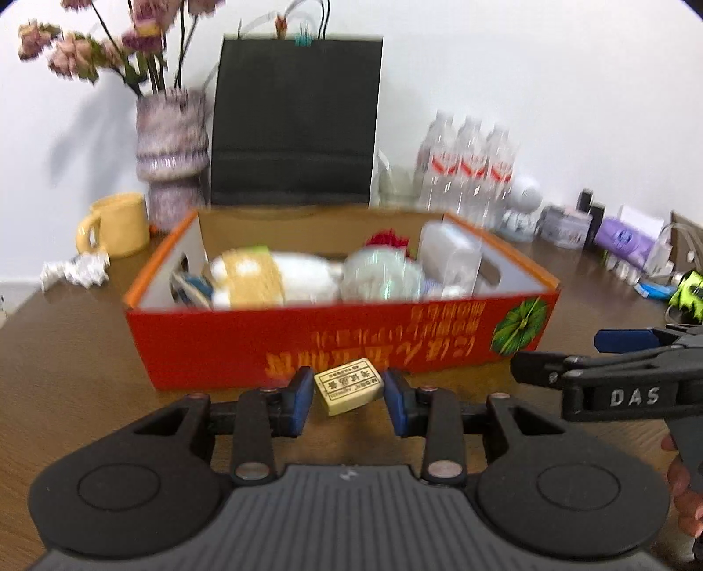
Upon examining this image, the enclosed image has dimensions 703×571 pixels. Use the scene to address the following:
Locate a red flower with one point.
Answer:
(388,240)

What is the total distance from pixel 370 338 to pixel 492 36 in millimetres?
668

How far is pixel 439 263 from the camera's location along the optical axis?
1.109ft

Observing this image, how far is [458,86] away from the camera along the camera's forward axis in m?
0.52

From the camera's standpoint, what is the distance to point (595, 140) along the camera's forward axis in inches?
22.91

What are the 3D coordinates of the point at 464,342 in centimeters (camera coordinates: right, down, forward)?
(8.4, 3.6, 23.3)

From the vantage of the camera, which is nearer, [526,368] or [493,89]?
[526,368]

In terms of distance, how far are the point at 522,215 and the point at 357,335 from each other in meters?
0.57

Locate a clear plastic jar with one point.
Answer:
(447, 257)

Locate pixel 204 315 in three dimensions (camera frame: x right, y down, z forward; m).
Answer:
(-0.083, 0.012, 0.174)

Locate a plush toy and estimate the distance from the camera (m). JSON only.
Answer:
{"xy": [267, 281], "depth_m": 0.251}

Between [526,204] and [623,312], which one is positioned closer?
[623,312]

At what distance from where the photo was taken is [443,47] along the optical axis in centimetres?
48.0

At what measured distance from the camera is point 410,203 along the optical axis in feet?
1.89

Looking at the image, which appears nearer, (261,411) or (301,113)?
(261,411)

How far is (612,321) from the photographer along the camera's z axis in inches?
13.38

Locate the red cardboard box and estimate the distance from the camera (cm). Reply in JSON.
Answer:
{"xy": [334, 346], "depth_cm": 20.6}

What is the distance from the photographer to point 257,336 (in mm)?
189

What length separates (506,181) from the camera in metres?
0.57

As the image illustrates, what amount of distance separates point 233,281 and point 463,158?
0.49 metres

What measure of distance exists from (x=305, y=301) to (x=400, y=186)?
1.278ft
